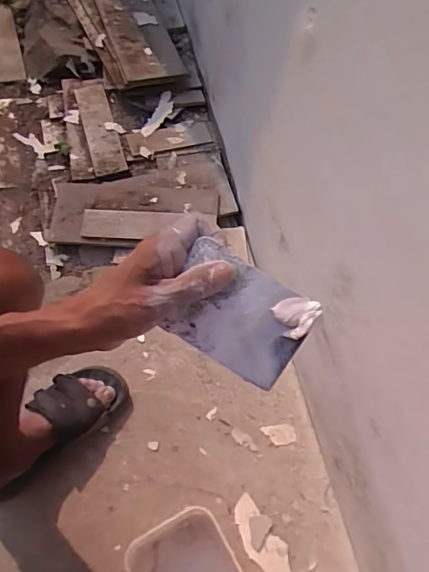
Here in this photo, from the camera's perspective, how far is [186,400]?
853 millimetres

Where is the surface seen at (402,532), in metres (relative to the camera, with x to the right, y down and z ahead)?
(0.235, 0.308, 0.621)

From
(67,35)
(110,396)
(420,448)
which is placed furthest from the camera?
(67,35)

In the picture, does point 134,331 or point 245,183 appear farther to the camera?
point 245,183

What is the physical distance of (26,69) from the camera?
133.3cm

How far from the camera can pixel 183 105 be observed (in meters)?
1.221

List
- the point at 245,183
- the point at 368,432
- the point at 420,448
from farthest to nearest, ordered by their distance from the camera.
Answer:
the point at 245,183, the point at 368,432, the point at 420,448

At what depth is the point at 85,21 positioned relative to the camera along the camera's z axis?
134.7 cm

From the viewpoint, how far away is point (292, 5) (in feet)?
3.421

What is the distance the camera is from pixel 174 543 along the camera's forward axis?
75.4 cm

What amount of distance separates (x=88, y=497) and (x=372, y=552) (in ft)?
1.426

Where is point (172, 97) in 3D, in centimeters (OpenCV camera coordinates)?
(-11.0, -50.0, 123.4)

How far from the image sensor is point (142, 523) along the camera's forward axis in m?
0.763

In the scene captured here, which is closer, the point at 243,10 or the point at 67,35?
the point at 243,10

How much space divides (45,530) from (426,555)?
21.31 inches

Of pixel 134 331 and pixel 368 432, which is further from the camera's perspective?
pixel 368 432

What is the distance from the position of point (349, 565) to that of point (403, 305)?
0.461 metres

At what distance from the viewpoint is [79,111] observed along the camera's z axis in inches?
47.27

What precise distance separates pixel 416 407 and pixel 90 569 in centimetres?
53.6

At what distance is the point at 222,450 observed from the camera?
2.701 feet

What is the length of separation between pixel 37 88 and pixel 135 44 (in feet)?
1.028

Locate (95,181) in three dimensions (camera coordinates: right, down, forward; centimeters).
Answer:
(-28.1, -24.5, 109.7)

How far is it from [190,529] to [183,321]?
534 mm
